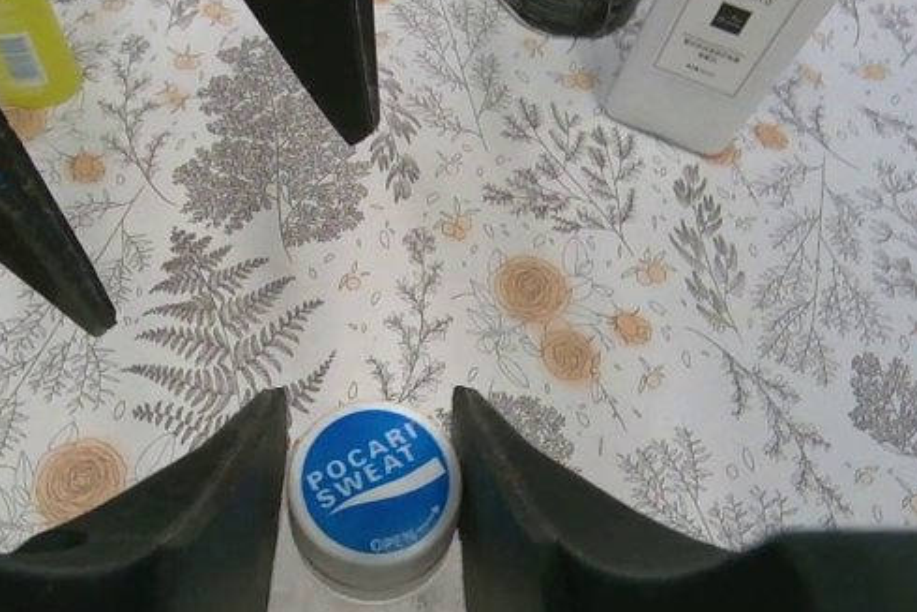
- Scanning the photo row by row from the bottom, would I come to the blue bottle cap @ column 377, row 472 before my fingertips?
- Yes.
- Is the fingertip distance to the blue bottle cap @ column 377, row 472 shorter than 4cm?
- Yes.
